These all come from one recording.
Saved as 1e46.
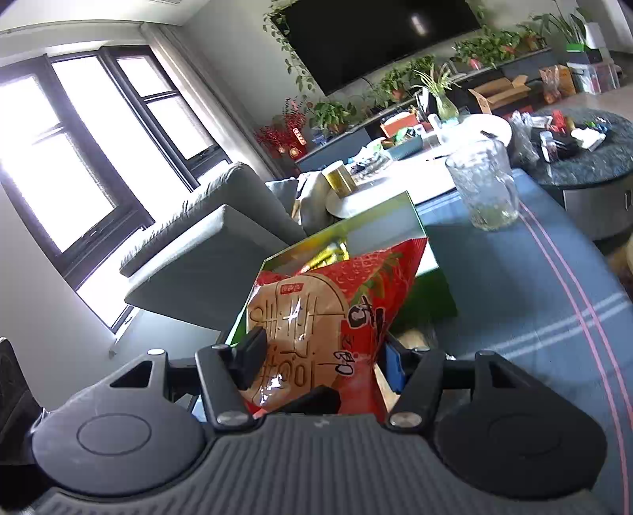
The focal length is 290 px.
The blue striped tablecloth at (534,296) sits 22.3cm from the camera.
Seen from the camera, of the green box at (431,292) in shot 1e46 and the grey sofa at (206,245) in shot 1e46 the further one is the grey sofa.
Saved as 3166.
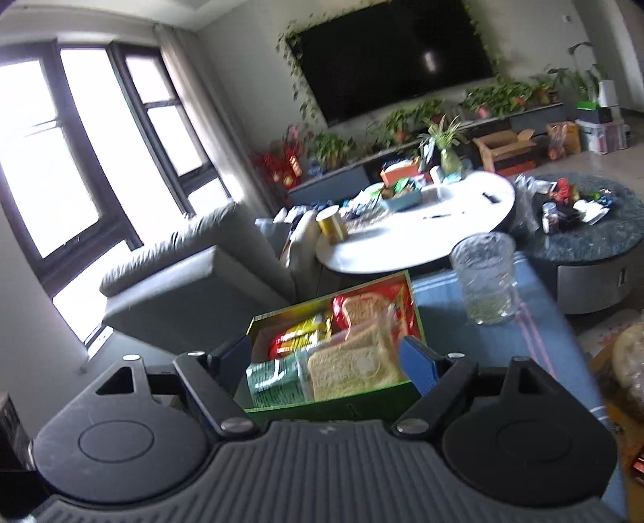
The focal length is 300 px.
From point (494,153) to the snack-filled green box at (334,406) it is 205.1cm.
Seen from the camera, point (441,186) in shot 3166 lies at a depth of 108.6cm.
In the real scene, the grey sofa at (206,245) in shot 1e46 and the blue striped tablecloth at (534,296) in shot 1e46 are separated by 62.4cm, point to point.
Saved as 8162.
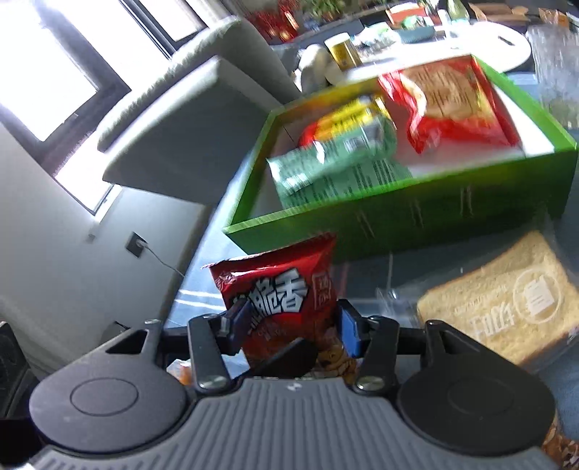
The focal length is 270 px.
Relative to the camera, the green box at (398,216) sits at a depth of 16.0cm.
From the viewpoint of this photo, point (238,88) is 42.7cm away.
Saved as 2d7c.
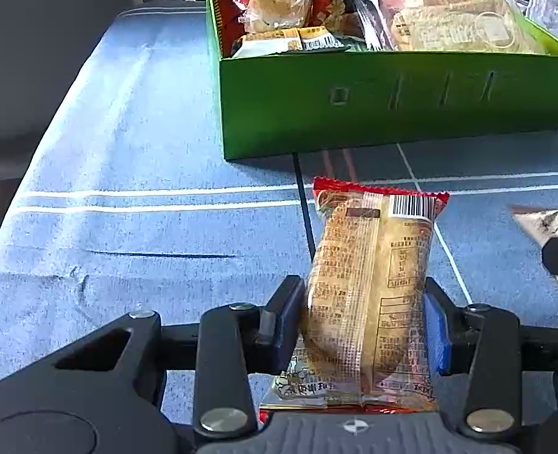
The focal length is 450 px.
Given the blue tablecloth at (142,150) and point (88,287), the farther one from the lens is the blue tablecloth at (142,150).
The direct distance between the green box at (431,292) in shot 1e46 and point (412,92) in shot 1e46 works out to 227.5cm.
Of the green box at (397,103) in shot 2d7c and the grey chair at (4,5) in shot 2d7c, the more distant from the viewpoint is the grey chair.
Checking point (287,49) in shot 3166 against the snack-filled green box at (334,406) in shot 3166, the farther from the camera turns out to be point (287,49) in shot 3166.
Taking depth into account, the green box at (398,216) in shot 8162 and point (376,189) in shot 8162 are 2.5cm apart.
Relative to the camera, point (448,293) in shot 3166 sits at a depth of 43.7cm.
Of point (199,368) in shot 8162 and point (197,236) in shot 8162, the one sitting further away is point (197,236) in shot 8162.
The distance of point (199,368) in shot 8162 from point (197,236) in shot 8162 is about 134.1cm.
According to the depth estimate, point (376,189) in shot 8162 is 15.0cm from the camera.
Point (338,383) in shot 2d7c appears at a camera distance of 12.0cm.
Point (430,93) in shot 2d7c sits 26.6cm from the camera.
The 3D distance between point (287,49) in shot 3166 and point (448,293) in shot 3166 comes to 243.6cm.
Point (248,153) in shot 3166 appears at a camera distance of 234.9cm.
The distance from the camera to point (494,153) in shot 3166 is 170.2cm.
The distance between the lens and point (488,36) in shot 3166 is 166.2cm.
